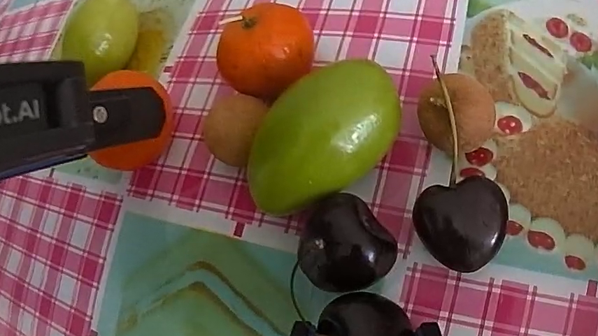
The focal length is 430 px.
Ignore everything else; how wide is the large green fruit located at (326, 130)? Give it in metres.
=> 0.034
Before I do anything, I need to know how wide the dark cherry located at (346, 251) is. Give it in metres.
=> 0.027
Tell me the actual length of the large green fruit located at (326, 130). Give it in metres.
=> 0.052
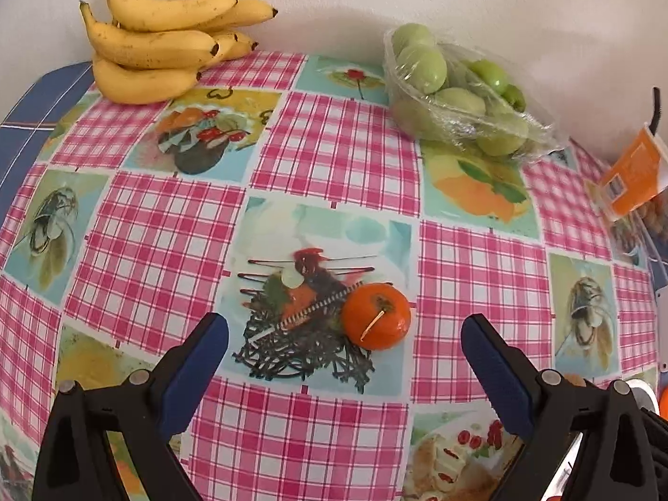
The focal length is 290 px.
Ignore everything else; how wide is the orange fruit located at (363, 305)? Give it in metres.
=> 0.037
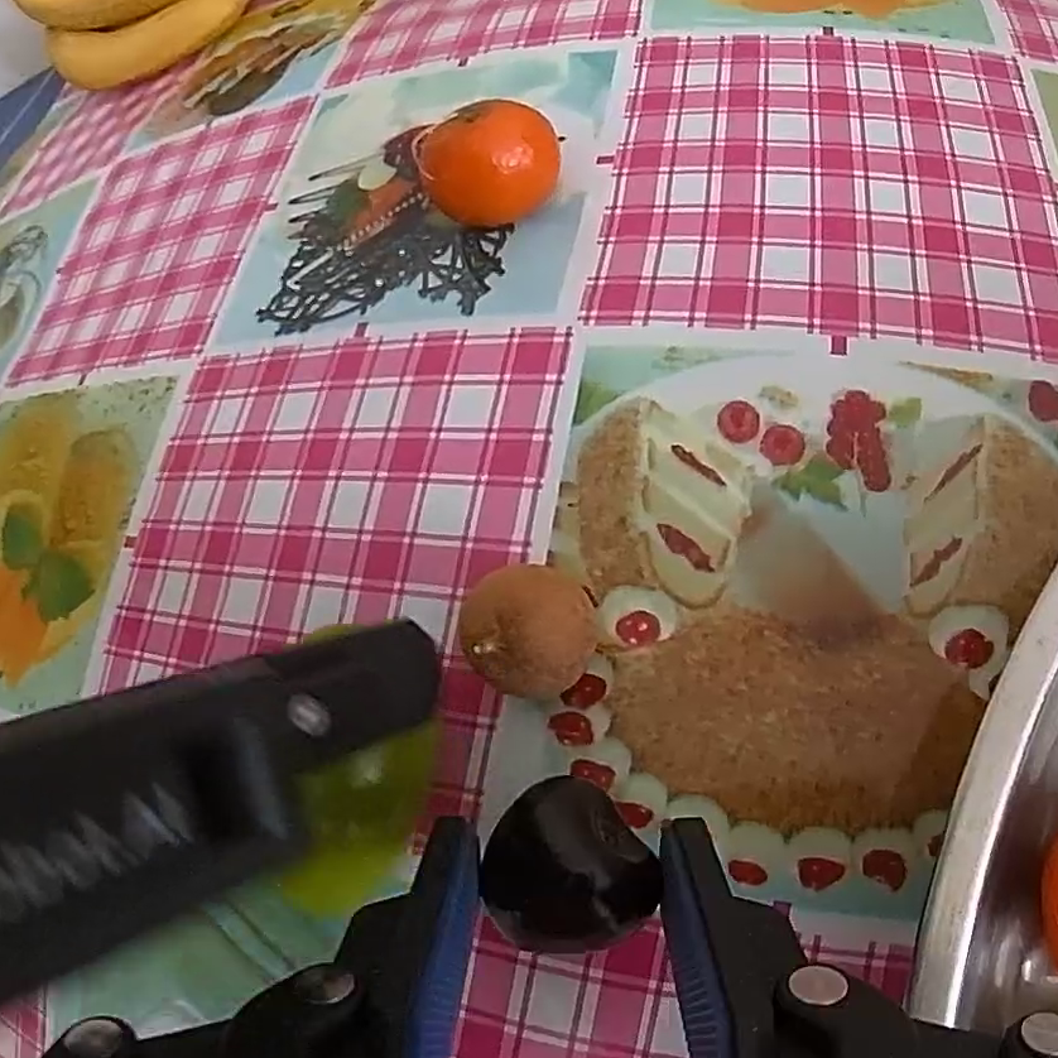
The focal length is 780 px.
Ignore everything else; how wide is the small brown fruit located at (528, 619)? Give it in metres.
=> 0.025
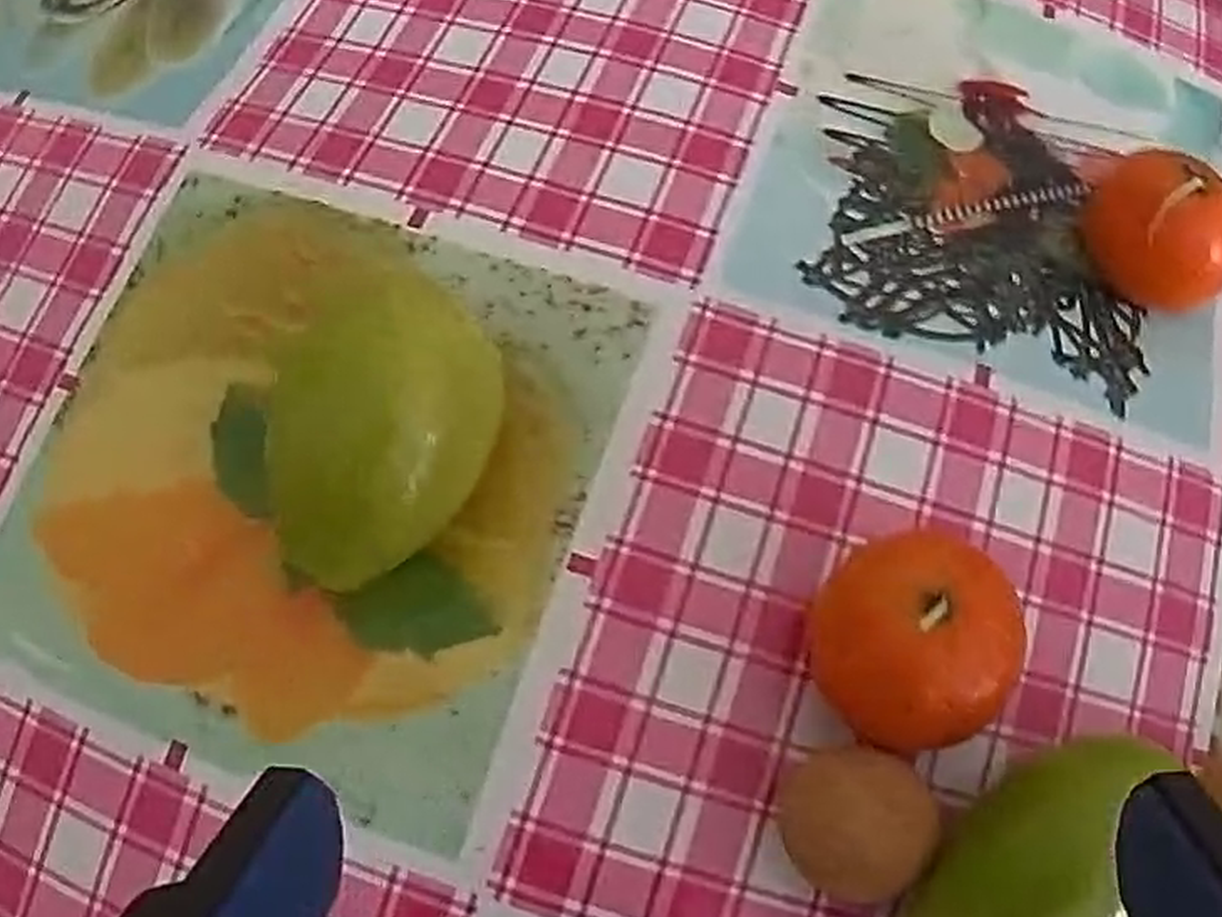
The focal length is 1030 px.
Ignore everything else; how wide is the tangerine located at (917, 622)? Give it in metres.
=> 0.035
